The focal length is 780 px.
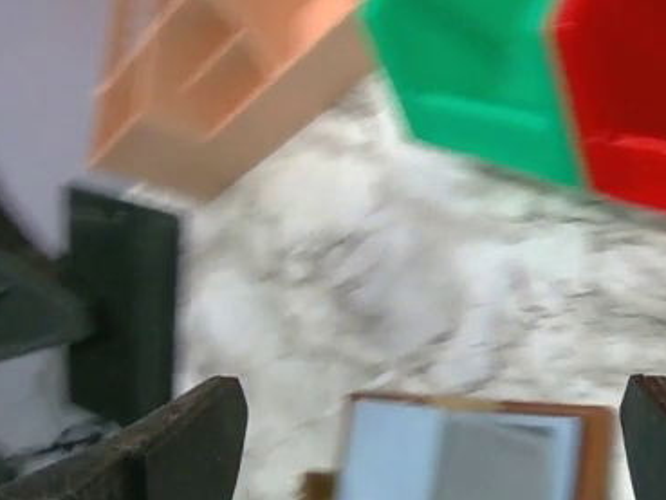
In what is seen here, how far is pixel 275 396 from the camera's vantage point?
18.56 inches

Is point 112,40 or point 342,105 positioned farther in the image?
point 112,40

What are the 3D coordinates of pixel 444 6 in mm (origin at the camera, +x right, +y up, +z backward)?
(51, 109, -355)

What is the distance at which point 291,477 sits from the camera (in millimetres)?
435

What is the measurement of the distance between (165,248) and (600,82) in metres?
0.150

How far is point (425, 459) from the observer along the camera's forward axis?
340 mm

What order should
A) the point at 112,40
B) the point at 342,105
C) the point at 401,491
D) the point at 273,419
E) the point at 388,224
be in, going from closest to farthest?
the point at 401,491 < the point at 388,224 < the point at 273,419 < the point at 342,105 < the point at 112,40

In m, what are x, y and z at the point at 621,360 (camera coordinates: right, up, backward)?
(0.108, -0.041, -0.279)

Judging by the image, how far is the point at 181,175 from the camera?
0.593 meters

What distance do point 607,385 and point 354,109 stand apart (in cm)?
26.3

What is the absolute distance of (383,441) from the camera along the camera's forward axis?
365mm

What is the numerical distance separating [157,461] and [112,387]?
18.6 cm

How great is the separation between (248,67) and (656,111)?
31.8 cm

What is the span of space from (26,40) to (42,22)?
0.021 metres

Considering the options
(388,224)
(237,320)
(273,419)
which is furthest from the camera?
(237,320)

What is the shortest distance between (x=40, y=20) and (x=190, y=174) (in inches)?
10.12

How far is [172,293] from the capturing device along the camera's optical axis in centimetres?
26.6

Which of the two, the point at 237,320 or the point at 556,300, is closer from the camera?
the point at 556,300

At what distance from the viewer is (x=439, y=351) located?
364 millimetres

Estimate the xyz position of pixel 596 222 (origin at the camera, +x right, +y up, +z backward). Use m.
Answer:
(0.107, 0.011, -0.307)

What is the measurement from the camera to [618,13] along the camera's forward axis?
243 mm

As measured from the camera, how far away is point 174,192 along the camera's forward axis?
610 millimetres
